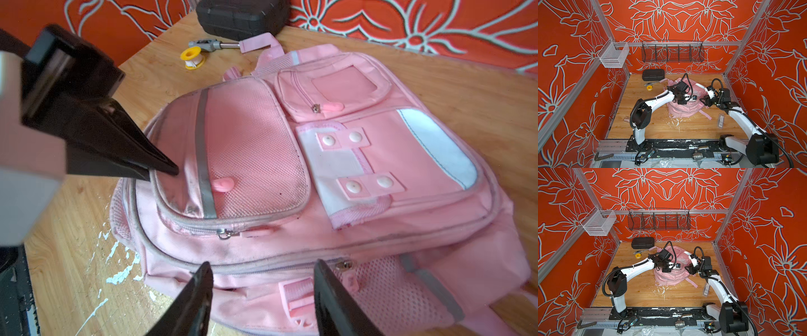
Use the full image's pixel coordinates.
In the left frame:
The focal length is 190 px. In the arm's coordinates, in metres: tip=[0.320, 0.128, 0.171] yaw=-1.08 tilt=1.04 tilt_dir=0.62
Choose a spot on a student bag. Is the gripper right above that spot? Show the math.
Student bag: pixel (387, 162)
Spot straight below the gripper: (279, 276)
Offset right in the picture: about 0.118 m
Offset up in the picture: about 0.098 m
Picture right, in the arm's axes = (cos(yaw), sin(yaw)) = (cos(-1.08), sin(-1.08)) = (0.471, -0.882)
Picture up, in the arm's axes = (-sin(yaw), cos(yaw)) = (0.882, 0.471)
Move = offset right * picture right + offset up * picture up = 0.118 * (0.471, -0.882) + 0.098 * (0.882, 0.471) = (0.142, -0.058) m
New position = tip + move = (0.320, 0.128) + (0.142, -0.058) = (0.462, 0.070) m
Distance to move = sqrt(0.142^2 + (-0.058)^2) = 0.153 m
Lined up (within 0.02 m)? 0.153 >= 0.02, so no
